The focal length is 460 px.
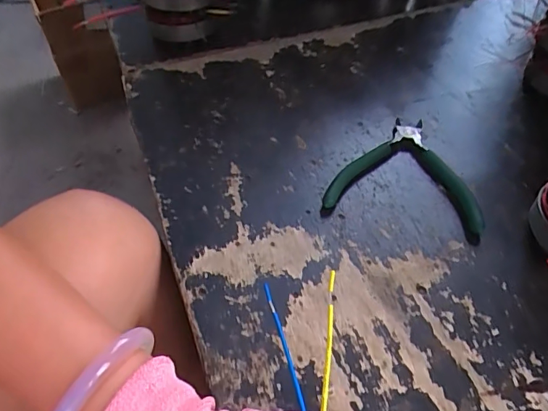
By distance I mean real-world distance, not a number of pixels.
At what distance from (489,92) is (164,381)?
1.556 feet

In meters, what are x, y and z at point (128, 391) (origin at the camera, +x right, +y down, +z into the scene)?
(-0.065, 0.083, 0.207)

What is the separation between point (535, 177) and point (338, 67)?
0.824 ft

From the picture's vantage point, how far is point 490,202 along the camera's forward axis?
1.325 feet

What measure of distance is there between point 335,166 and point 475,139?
0.153m

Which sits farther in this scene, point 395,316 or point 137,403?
point 395,316

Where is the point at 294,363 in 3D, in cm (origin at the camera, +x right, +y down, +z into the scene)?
(1.3, 10.4, 30.6)

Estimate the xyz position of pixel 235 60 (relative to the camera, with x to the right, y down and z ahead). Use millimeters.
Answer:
(-49, -185, 592)

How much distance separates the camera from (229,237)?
0.378 meters

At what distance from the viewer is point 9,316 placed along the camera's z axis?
23.5 cm

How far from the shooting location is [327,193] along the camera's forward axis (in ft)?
1.314

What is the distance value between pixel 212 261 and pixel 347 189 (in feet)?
0.455

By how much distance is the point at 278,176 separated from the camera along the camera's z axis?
1.381 feet

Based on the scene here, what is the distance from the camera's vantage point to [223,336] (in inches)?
12.54

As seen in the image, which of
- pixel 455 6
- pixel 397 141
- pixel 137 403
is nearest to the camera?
pixel 137 403

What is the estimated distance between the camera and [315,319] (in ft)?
1.074

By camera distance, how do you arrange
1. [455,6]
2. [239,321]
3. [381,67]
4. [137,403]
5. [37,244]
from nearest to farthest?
[137,403] → [37,244] → [239,321] → [381,67] → [455,6]

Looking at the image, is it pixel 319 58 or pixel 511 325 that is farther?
pixel 319 58

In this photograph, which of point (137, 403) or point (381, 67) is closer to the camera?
point (137, 403)

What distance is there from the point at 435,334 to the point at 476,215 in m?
0.108

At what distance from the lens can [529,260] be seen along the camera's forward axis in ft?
1.192

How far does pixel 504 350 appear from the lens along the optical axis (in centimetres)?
31.3

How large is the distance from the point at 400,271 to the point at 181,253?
0.565ft
